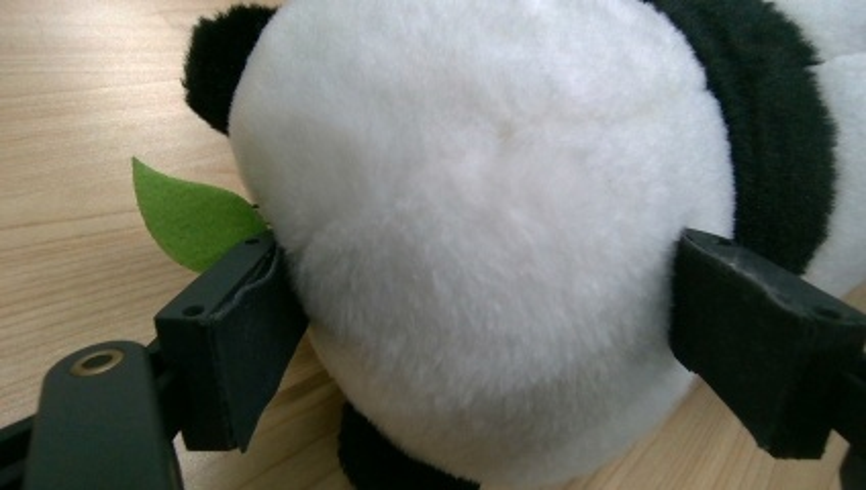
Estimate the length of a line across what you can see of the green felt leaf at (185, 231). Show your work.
Physical size ≈ 2.1 cm
Edge pixels: (176, 261), (202, 183)
Size in pixels = √((202 − 176)² + (261 − 183)²) = 82 px
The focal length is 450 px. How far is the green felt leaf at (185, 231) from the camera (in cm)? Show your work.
Distance from the camera = focal length × physical size ÷ size in pixels = 450 × 2.1 ÷ 82 = 11.5 cm
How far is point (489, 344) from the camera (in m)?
0.077
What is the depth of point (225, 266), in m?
0.081
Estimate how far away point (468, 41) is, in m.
0.078
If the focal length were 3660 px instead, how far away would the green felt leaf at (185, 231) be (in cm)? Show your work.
Distance from the camera = focal length × physical size ÷ size in pixels = 3660 × 2.1 ÷ 82 = 93.7 cm
